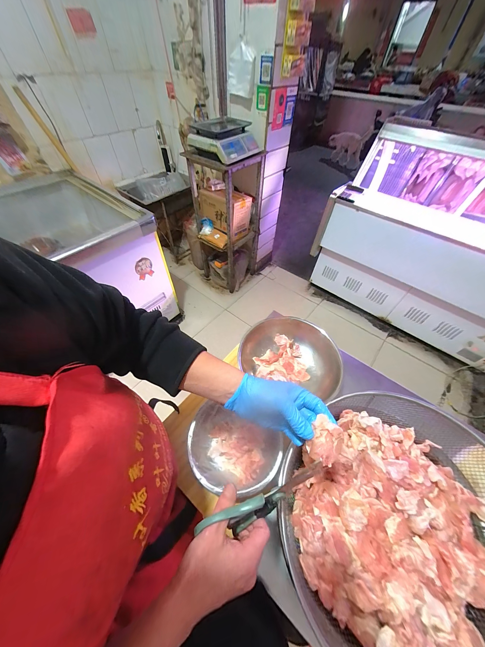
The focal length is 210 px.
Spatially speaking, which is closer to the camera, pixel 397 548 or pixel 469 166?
pixel 397 548

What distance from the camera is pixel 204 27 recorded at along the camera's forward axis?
48.97 inches

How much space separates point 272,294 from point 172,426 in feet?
5.314

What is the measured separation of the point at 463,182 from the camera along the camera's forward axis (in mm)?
1716

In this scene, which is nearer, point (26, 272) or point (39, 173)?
point (26, 272)

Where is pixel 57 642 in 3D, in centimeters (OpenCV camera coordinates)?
(-13.9, 23.9, 16.1)

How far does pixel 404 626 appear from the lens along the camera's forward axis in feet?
0.974

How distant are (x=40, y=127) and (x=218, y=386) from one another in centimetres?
195.2

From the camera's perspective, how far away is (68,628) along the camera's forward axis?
17.1 cm

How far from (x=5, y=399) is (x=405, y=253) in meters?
1.893

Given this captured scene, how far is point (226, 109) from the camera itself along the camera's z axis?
1.461 metres

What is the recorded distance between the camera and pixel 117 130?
1.512 metres

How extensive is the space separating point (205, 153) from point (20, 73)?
3.298 ft

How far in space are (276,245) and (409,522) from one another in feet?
7.784

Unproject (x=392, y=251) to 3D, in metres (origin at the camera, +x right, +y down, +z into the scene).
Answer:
(1.037, -0.498, 1.486)

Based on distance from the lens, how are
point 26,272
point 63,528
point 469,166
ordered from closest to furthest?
point 63,528, point 26,272, point 469,166

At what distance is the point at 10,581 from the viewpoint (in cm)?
12.9

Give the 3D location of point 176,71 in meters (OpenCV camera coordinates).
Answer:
(-0.405, -1.536, 1.309)

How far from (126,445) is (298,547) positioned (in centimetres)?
36.7

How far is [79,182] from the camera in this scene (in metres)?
1.335

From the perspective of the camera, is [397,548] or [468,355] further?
[468,355]

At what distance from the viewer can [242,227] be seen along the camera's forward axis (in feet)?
5.252

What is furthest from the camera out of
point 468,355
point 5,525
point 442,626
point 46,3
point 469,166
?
point 469,166
